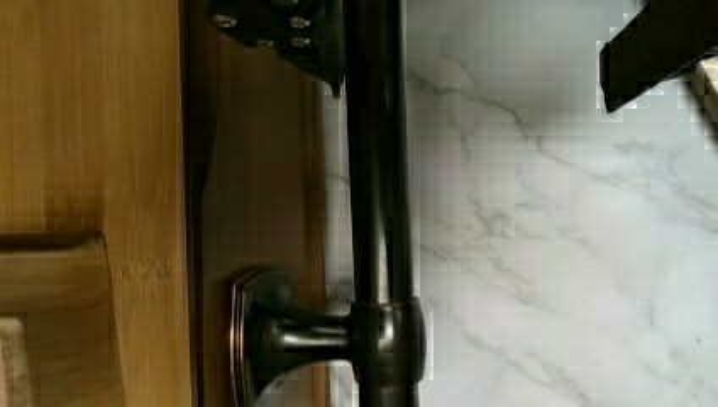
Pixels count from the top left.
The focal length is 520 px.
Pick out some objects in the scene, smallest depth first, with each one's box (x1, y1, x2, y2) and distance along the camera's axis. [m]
wooden cabinet: [0, 0, 191, 407], 0.160 m
dark bronze bar handle: [210, 0, 425, 407], 0.180 m

